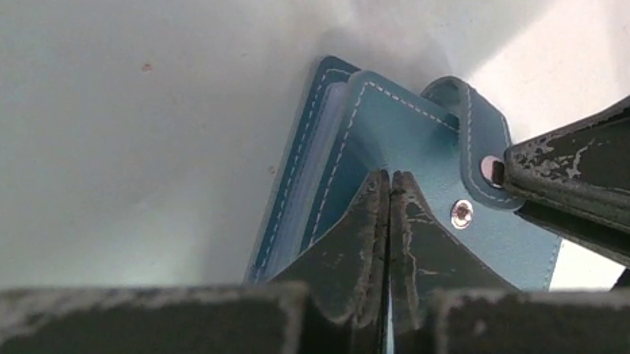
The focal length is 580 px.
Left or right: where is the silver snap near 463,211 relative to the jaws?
My answer: right.
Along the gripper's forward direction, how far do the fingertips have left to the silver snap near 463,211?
Around 0.007 meters forward.
